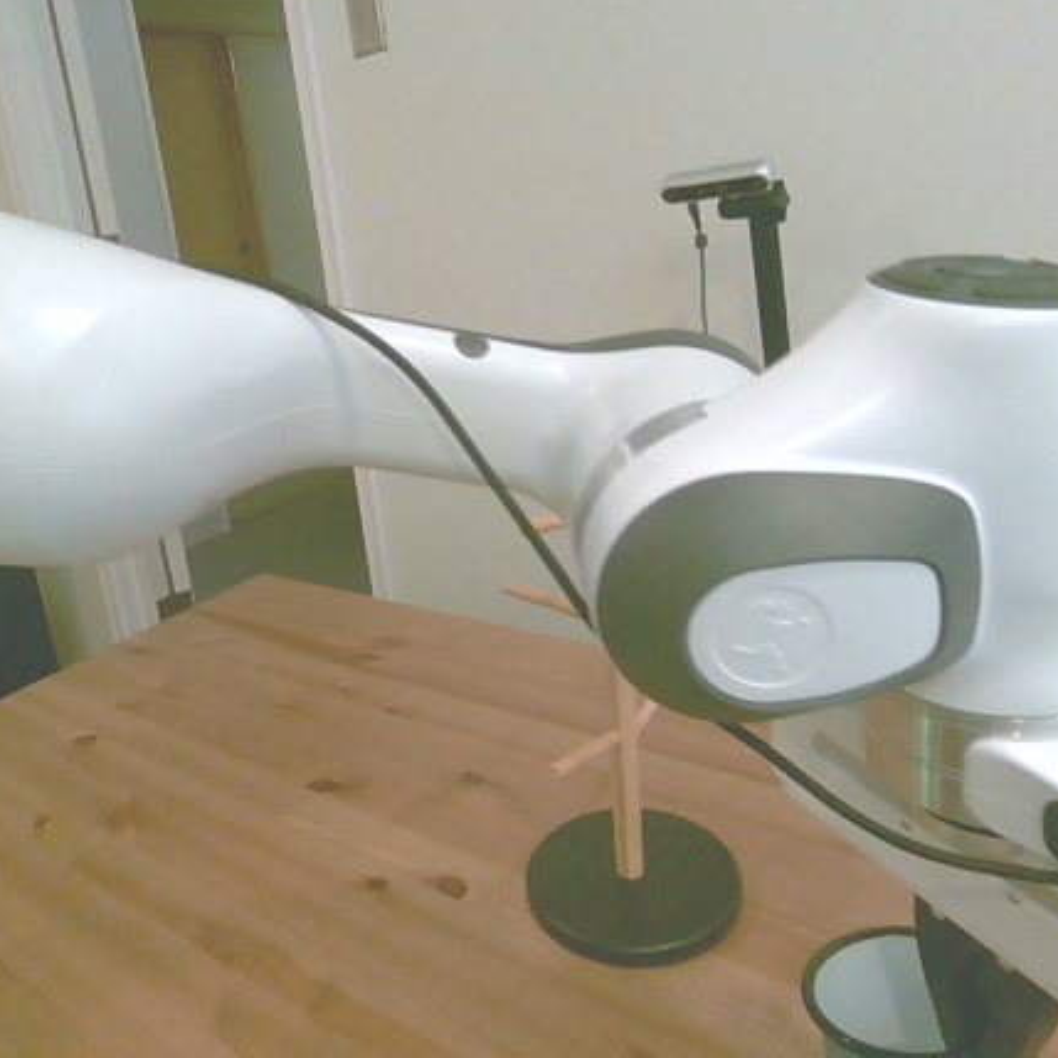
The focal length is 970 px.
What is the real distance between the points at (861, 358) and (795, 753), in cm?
22.5
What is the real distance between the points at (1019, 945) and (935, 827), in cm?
4.5
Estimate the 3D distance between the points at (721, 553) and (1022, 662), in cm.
10.8
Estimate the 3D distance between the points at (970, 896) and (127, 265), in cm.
38.1
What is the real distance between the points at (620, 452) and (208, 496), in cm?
14.3
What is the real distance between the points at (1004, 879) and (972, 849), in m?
0.014
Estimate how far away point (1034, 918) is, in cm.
34.1
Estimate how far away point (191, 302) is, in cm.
30.0
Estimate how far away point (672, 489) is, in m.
0.293
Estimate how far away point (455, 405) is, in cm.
38.8
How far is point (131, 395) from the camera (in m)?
0.279
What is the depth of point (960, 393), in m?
0.274
